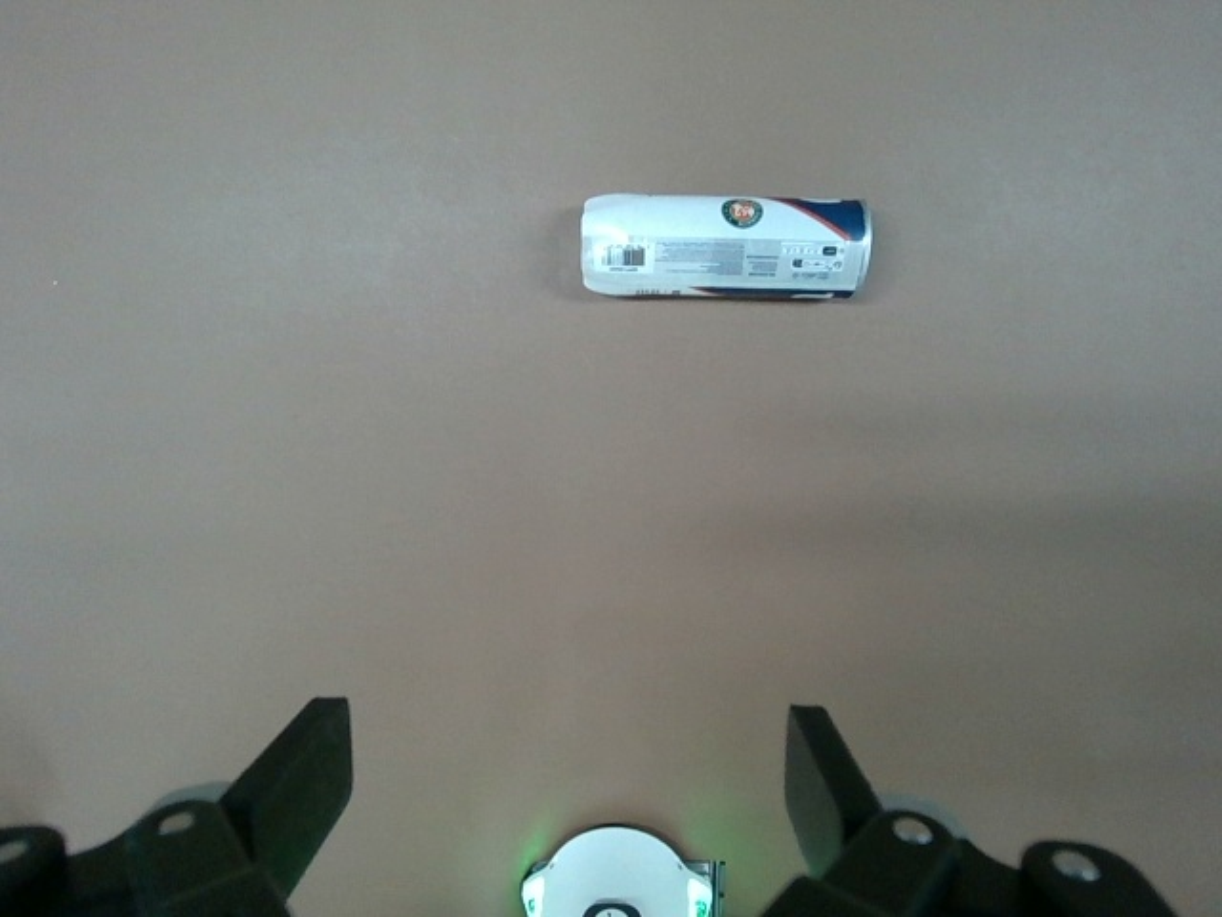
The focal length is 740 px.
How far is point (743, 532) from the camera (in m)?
0.659
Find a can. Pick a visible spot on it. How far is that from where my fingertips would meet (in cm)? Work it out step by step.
Where the fingertips would meet: at (570, 746), depth ≈ 16.4 cm
Can: at (745, 247), depth ≈ 53.7 cm
Ahead = object depth − fingertip depth = 53.7 − 16.4 = 37.3 cm
Right of the fingertips ≈ 10.4 cm
Down from the fingertips ≈ -22.2 cm
Straight-line distance = √(ahead² + right² + down²) = √(37.3² + 10.4² + (-22.2)²) = 44.6 cm
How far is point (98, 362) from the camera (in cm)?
64.4
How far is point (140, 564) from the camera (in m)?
0.686
